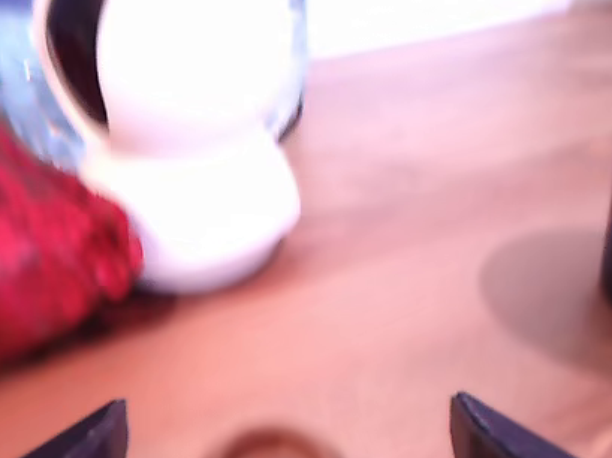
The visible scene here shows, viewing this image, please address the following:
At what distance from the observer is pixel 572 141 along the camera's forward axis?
326 millimetres

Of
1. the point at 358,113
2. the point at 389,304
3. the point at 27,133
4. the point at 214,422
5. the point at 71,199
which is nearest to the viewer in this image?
the point at 214,422

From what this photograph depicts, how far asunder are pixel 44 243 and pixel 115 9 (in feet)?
0.220

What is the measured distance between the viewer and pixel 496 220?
26.5 cm

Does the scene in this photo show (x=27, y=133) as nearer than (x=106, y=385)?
No

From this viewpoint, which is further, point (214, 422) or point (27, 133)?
point (27, 133)

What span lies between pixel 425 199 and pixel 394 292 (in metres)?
0.067

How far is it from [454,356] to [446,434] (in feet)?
0.100

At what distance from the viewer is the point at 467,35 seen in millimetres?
479

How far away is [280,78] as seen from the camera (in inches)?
8.43

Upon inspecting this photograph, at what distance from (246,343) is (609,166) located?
188mm

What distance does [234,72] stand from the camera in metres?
0.198

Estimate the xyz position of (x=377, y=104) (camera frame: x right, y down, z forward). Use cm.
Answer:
(3.9, -6.8, 37.5)

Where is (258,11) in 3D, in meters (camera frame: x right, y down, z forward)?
(-0.014, -0.064, 0.201)

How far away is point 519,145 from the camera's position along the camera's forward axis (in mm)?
323

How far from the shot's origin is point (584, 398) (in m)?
0.183

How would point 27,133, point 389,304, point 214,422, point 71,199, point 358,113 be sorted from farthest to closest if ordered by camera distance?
point 358,113 → point 27,133 → point 389,304 → point 71,199 → point 214,422

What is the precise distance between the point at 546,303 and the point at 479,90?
0.195 metres

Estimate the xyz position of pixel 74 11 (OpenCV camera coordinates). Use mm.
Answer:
(-68, -64, 199)

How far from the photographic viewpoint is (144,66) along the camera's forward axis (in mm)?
188

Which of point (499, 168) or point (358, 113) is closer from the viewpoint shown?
point (499, 168)

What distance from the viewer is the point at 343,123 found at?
1.158ft

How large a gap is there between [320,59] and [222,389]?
1.001ft
